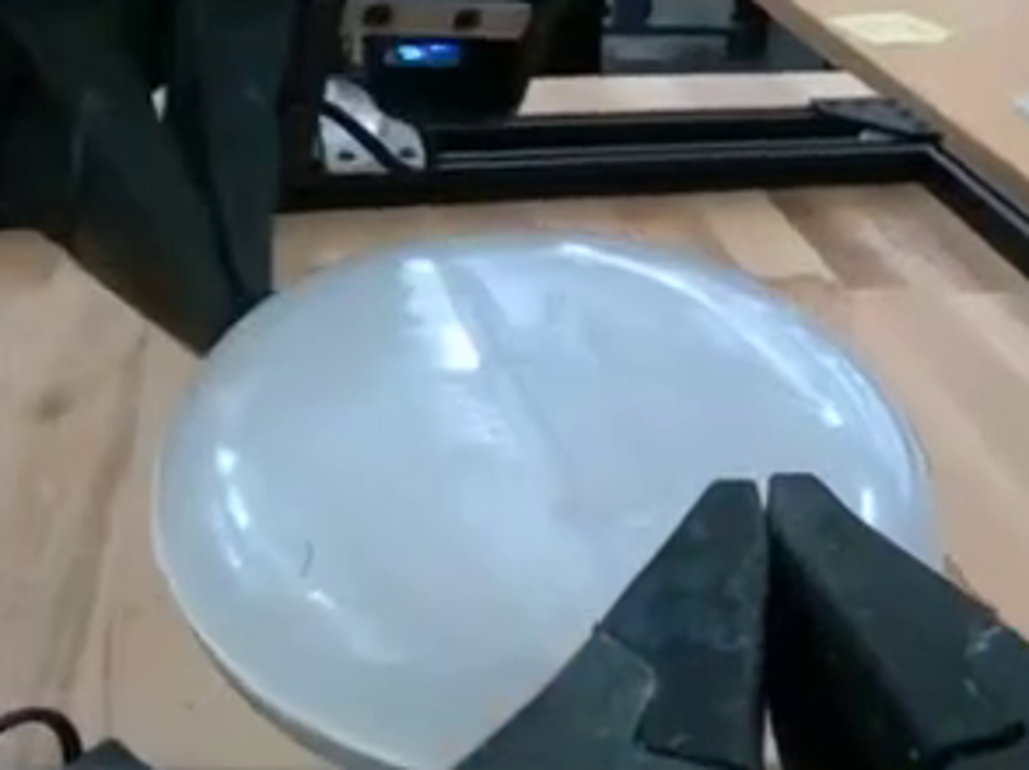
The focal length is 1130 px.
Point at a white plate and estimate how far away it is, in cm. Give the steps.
Pixel: (470, 411)
Endpoints: (182, 604), (829, 337)
Span in pixels = √((829 - 182)² + (604 - 337)²) = 700 px
Physical span ≈ 9.1 cm
Depth = focal length · physical span / span in pixels = 1130 · 9.1 / 700 = 14.7 cm
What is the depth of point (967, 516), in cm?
39.0
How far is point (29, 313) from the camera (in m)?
0.46
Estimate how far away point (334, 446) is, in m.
0.14
